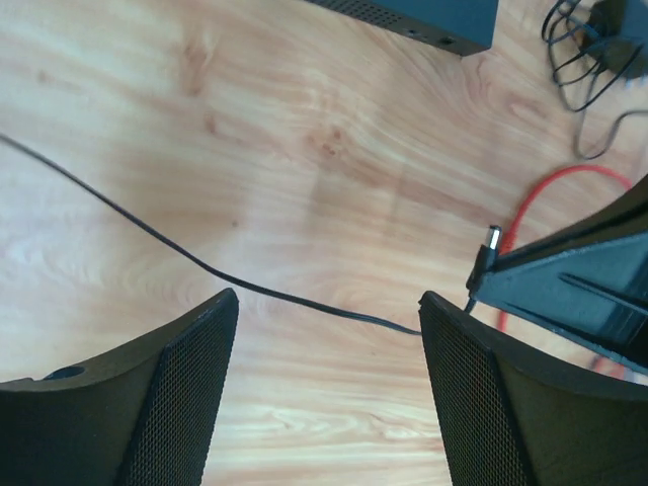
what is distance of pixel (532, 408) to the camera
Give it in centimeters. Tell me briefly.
The z-distance from the camera to pixel (532, 408) is 6.7cm.
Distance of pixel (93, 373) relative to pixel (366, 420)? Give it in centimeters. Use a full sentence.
A straight line from pixel (366, 420) to pixel (93, 373) would be 26.9cm long.
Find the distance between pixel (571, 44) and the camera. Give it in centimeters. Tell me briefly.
The depth of pixel (571, 44) is 32.9cm.
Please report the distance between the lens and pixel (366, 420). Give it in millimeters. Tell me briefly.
The camera sees pixel (366, 420) at a depth of 305mm.
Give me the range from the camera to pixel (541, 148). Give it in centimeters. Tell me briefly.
The distance from the camera to pixel (541, 148) is 33.8cm.
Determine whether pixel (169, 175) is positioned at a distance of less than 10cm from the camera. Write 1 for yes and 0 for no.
0
